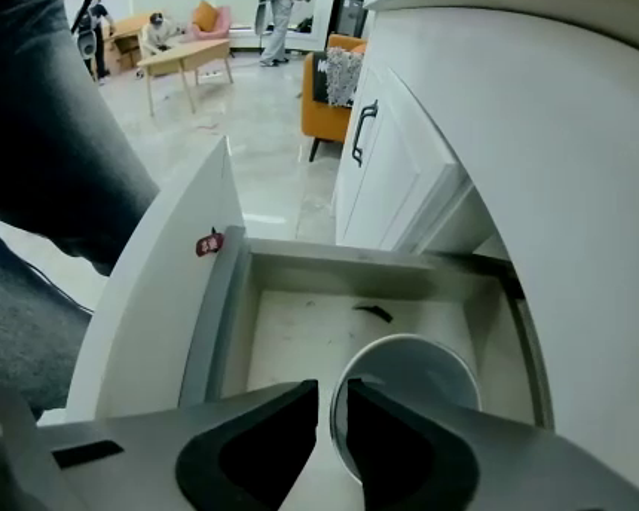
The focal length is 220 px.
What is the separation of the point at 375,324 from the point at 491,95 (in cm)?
19.0

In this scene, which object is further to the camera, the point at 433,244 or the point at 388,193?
the point at 388,193

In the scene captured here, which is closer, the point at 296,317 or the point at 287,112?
the point at 296,317

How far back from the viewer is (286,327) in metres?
0.189

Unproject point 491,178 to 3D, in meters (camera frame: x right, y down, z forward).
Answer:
(0.084, -0.039, 0.090)

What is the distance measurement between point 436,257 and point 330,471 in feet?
0.653

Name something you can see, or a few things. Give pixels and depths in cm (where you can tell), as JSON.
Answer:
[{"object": "open drawer", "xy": [214, 321], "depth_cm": 11.0}, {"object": "round white cup", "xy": [419, 382]}]

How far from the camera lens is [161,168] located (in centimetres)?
109.0

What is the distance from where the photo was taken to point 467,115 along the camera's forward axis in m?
0.108

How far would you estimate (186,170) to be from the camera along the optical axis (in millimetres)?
101

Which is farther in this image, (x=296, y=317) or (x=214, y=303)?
(x=296, y=317)

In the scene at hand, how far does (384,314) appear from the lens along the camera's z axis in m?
0.199

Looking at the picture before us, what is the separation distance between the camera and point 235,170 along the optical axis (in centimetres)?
109.4

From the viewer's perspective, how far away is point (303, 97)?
3.033 ft

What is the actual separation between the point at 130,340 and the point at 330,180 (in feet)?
3.667

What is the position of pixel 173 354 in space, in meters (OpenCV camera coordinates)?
(-0.067, 0.044, 0.085)

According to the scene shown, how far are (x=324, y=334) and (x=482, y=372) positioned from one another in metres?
0.155

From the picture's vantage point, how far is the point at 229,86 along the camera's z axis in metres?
1.843
